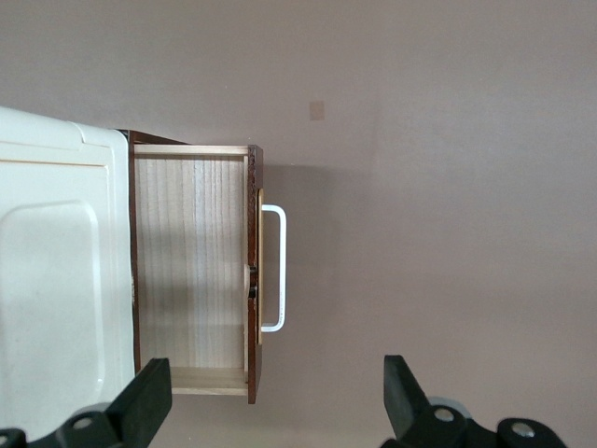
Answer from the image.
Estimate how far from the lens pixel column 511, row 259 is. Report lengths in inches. 24.0
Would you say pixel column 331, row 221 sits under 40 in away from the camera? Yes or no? Yes
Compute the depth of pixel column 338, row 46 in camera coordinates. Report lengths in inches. 22.1
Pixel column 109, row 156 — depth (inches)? 14.3
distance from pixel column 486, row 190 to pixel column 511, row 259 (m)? 0.126
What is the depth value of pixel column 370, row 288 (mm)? 626
